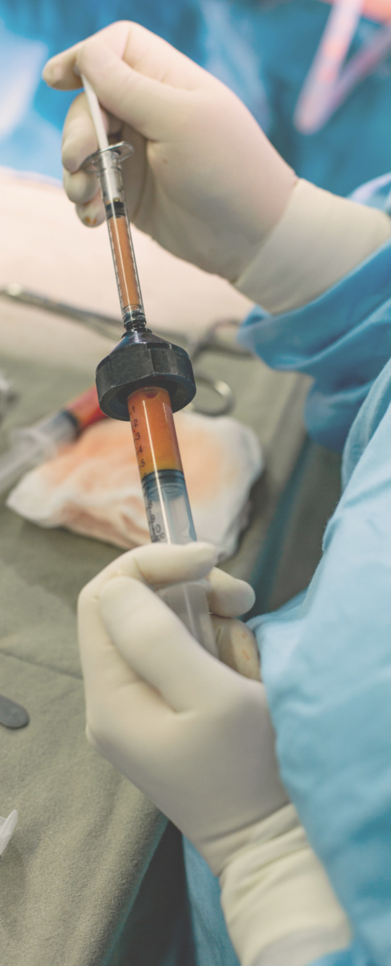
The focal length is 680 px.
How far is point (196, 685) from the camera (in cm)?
24.2
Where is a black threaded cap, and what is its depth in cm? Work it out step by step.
Position in the image: (143, 372)
Opposite edges: (97, 381), (190, 363)
Size in the image = √((190 - 97)² + (381 - 363)²) = 95 px
Real size ≈ 3.8 cm
Distance from the camera = focal length · real size / size in the image = 680 · 3.8 / 95 = 27.2 cm
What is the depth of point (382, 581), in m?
0.23
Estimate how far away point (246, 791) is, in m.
0.25
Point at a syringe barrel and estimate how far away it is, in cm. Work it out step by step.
Position in the image: (168, 502)
Opposite edges: (143, 389), (214, 656)
Size in the image = √((214 - 143)² + (656 - 389)²) = 276 px
Real size ≈ 11.2 cm
Distance from the camera = focal length · real size / size in the image = 680 · 11.2 / 276 = 27.6 cm
